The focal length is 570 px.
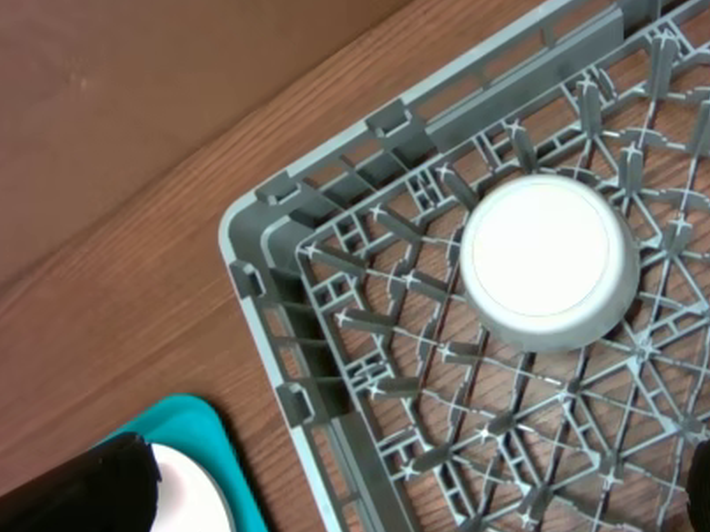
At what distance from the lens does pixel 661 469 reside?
35.6 cm

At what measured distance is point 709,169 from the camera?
1.227ft

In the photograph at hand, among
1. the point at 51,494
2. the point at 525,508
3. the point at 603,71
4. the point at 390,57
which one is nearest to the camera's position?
the point at 51,494

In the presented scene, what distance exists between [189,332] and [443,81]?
33.0 centimetres

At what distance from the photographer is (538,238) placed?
13.07 inches

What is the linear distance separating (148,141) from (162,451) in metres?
0.279

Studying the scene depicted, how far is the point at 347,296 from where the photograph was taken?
46.6 cm

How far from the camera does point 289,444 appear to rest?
485 mm

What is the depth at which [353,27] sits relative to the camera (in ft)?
1.689

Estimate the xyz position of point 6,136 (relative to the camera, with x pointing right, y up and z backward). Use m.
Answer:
(-0.276, 0.104, -0.487)

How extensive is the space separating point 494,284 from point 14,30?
363 millimetres

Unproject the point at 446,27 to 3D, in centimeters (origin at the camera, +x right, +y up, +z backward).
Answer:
(8.1, 20.9, -49.1)

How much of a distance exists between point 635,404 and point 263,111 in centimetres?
41.4

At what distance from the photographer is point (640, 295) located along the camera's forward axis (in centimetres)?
37.1

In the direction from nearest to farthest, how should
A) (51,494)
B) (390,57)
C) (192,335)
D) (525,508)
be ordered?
(51,494) → (525,508) → (390,57) → (192,335)

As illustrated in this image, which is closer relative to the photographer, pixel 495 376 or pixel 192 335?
pixel 495 376

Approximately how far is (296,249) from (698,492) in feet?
1.352

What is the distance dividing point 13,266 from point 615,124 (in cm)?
60.9

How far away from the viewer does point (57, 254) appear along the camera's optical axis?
64.2 centimetres

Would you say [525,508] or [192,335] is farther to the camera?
[192,335]

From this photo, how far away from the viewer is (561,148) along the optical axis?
411mm

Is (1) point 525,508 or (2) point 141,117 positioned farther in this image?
(2) point 141,117

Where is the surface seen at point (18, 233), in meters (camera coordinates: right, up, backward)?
(-0.326, 0.032, -0.598)
